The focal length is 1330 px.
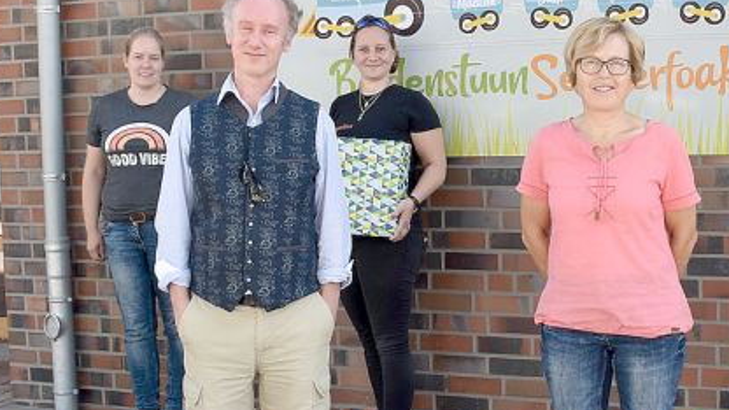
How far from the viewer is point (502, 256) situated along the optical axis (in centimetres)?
576

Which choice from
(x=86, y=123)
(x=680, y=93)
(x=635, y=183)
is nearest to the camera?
(x=635, y=183)

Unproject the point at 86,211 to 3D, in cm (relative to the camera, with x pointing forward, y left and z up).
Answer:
(626, 125, -3)

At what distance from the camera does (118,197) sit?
6033mm

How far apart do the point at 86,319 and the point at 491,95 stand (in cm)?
245

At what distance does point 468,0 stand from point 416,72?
0.39 metres

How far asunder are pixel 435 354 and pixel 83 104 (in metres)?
2.21

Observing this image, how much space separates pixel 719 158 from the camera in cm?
528

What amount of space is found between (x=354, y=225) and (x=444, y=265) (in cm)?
73

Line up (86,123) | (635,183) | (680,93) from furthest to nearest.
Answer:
1. (86,123)
2. (680,93)
3. (635,183)

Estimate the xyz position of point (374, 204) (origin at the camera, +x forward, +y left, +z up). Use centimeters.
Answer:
(528, -4, 0)

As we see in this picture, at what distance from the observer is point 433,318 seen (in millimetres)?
5942

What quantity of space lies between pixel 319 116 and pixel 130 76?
229 centimetres

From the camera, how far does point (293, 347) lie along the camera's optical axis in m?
4.06

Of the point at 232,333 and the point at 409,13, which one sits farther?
the point at 409,13

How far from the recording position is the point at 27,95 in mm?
6893

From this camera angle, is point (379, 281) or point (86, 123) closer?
point (379, 281)

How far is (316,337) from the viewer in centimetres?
409

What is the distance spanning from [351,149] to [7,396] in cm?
304

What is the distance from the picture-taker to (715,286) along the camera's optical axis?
5.31 m

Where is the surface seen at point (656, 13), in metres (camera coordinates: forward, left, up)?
(5.35, -1.18, 0.78)

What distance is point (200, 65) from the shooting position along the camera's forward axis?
21.1 ft

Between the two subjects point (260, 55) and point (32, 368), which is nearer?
point (260, 55)
